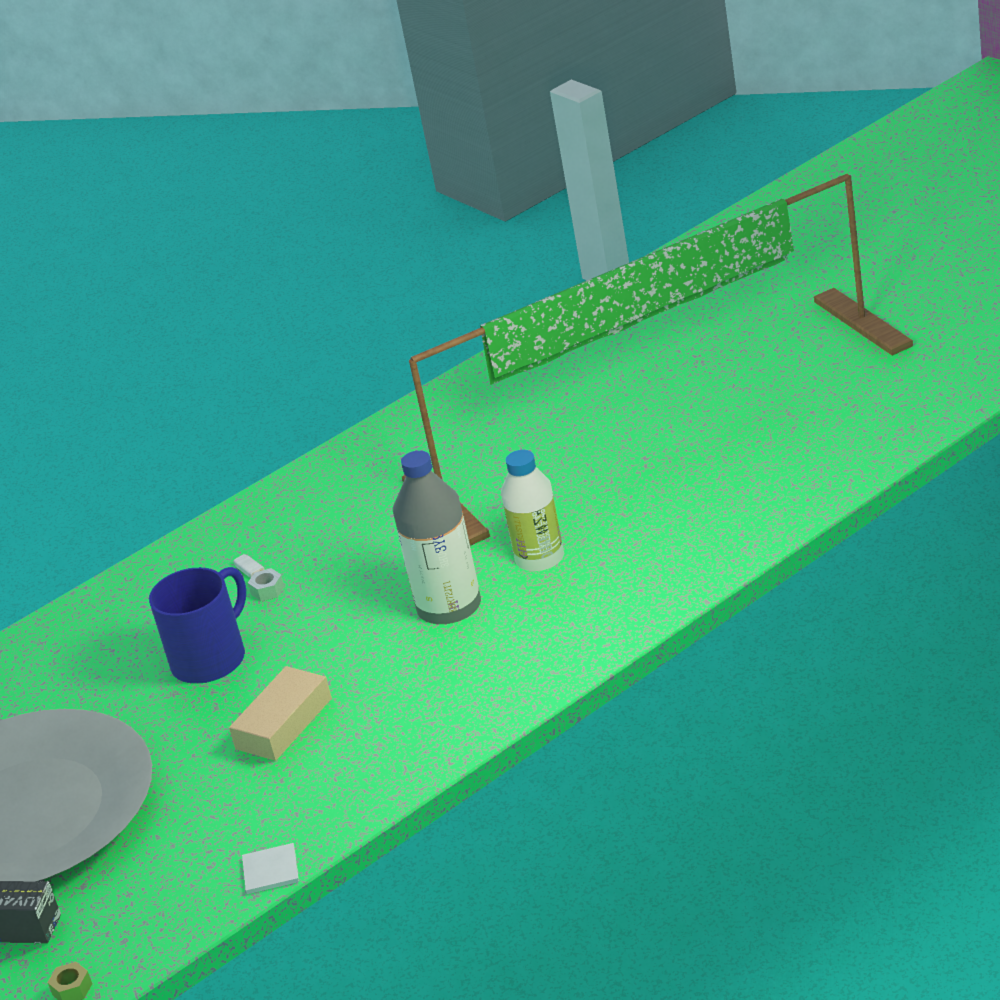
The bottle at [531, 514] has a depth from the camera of 2.60 m.
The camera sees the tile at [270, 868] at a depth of 2.32 m.
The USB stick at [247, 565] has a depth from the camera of 2.72 m.
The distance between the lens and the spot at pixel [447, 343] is 2.66 m.
